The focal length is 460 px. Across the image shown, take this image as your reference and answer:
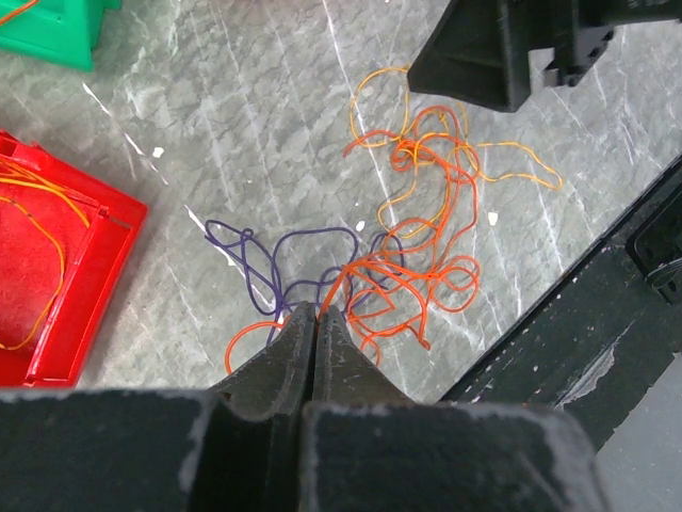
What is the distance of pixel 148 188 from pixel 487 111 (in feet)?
0.84

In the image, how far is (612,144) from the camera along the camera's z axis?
15.24 inches

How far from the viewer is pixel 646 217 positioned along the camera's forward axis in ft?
1.28

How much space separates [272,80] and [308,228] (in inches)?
4.15

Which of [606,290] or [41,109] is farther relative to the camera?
[606,290]

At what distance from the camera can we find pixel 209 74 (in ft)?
1.01

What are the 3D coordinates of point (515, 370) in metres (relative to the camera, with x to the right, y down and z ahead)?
(0.133, 0.087, 0.349)

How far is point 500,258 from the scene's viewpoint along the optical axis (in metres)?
0.35

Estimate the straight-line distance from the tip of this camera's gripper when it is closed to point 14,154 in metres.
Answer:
0.17

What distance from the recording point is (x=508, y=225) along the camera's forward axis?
0.36m

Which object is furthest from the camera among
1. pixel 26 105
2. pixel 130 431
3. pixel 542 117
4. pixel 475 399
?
pixel 542 117

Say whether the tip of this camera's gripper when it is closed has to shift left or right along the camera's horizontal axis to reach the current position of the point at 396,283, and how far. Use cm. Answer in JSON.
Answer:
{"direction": "right", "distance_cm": 4.6}

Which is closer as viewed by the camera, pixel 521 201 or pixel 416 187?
pixel 416 187

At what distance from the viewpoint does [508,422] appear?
0.108 feet

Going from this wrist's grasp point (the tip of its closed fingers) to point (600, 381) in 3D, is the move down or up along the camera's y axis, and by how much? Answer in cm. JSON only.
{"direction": "down", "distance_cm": 8.1}

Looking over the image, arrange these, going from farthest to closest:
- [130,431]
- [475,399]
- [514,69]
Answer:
[475,399] → [514,69] → [130,431]

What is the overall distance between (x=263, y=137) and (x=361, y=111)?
0.07m

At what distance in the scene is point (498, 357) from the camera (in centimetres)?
34.6

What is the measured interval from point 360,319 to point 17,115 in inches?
9.89

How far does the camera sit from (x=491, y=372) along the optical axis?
0.34 meters

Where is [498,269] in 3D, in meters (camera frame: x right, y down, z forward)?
(0.120, 0.010, 0.352)

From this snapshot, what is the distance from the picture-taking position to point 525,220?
1.184 ft

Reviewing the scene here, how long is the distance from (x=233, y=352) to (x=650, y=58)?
0.43 metres

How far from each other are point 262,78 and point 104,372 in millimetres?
217

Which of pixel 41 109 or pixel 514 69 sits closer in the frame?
pixel 514 69

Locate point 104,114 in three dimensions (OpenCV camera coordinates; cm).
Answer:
(-14.9, -8.9, 29.0)

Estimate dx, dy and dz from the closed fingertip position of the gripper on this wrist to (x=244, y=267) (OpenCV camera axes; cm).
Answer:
(-5.8, -1.1, 15.6)
